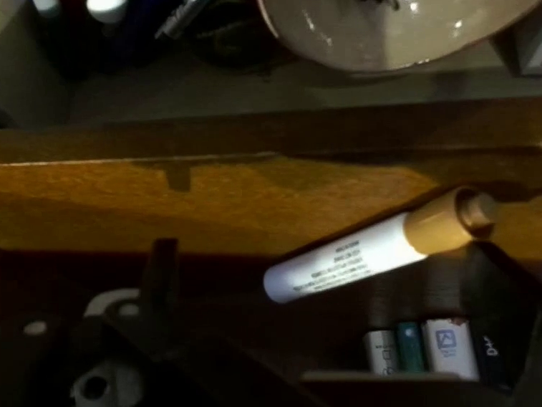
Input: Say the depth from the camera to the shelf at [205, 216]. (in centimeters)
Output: 20.4 centimeters
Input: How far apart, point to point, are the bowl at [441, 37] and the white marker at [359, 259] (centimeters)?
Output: 9.3 centimeters
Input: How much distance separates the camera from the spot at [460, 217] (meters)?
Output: 0.159 meters
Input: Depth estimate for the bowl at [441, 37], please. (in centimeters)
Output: 21.1 centimeters
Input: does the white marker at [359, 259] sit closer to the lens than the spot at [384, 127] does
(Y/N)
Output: N
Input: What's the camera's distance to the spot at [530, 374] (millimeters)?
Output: 92 millimeters
